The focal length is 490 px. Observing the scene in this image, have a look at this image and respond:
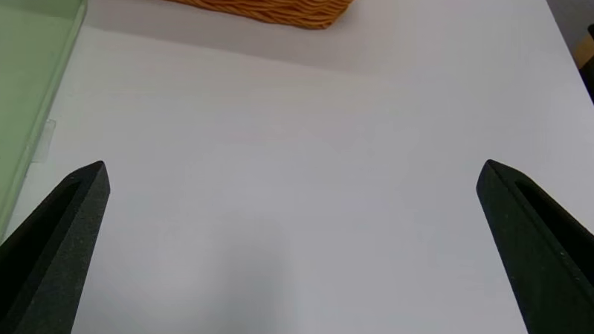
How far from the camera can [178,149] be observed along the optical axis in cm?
28.2

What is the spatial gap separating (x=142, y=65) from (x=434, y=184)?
0.673 ft

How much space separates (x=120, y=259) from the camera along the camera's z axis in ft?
0.760

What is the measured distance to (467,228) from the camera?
308 mm

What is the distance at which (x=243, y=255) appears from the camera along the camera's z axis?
0.253m

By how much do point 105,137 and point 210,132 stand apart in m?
0.063

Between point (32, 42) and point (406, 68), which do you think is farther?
point (406, 68)

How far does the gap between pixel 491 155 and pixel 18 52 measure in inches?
12.64

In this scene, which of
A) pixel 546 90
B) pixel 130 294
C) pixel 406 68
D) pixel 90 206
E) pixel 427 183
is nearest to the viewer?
pixel 90 206

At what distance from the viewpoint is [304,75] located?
1.150 ft

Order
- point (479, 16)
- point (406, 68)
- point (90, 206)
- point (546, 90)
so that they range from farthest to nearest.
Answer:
point (479, 16) > point (546, 90) > point (406, 68) > point (90, 206)

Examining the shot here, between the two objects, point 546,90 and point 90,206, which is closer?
point 90,206

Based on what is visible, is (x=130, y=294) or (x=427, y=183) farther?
(x=427, y=183)

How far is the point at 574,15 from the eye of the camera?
154.6 cm

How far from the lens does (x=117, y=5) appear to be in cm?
34.0

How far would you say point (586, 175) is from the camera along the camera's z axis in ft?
1.214

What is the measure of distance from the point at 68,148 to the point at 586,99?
40.2cm

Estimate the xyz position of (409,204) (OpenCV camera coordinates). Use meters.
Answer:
(0.068, 0.024, 0.306)

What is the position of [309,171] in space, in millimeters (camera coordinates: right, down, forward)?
(7, 3, 300)

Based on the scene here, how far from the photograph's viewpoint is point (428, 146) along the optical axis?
0.342m

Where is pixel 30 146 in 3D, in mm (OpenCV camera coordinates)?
(-144, -11, 250)

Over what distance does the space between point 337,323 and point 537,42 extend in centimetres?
34.2

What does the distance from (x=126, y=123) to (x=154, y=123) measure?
0.65 inches
